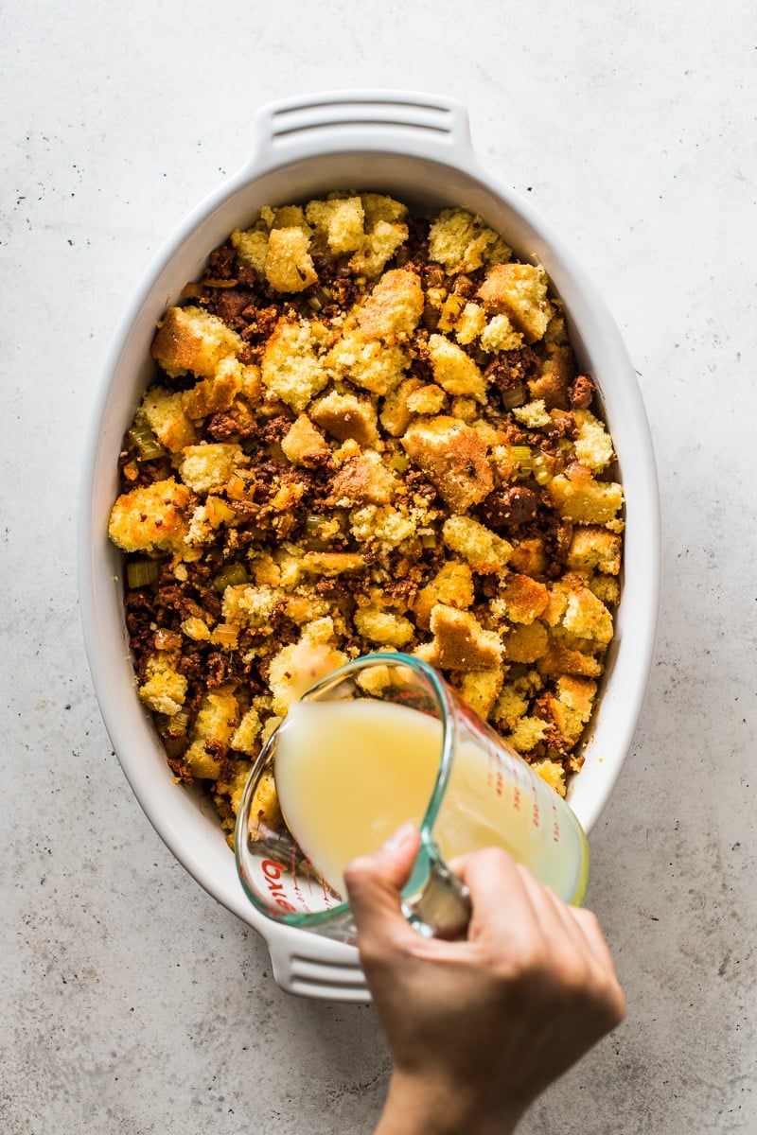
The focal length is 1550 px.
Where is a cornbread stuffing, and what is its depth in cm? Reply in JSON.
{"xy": [368, 483], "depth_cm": 58.8}
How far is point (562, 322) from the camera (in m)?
0.609
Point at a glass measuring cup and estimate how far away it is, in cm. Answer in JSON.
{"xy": [378, 793], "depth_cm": 56.0}
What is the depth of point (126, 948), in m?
0.669
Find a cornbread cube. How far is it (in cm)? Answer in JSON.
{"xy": [212, 732], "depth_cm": 60.3}
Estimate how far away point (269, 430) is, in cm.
59.9
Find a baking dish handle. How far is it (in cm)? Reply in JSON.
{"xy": [361, 127], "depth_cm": 59.0}
